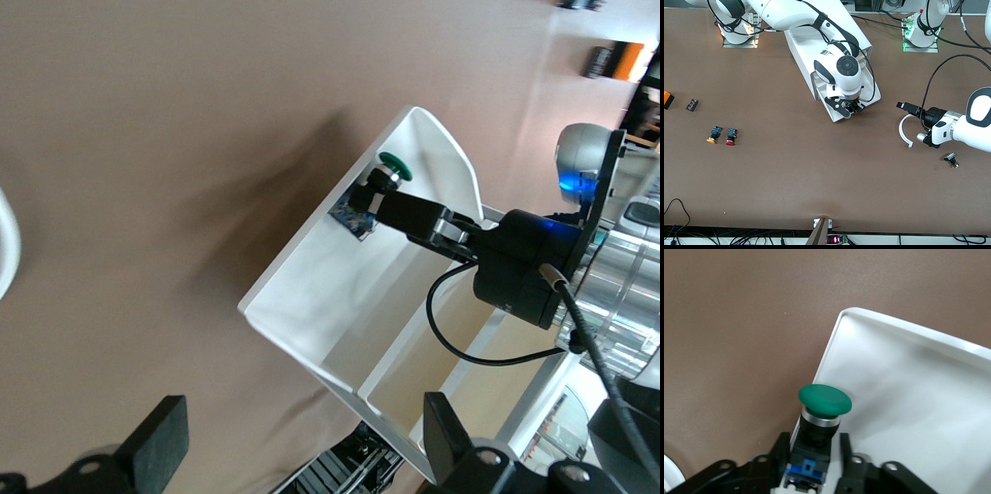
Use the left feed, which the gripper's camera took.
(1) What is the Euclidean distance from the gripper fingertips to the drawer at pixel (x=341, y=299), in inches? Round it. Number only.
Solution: 11
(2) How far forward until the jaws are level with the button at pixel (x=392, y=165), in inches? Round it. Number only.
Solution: 8
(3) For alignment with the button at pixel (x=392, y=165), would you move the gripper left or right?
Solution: right
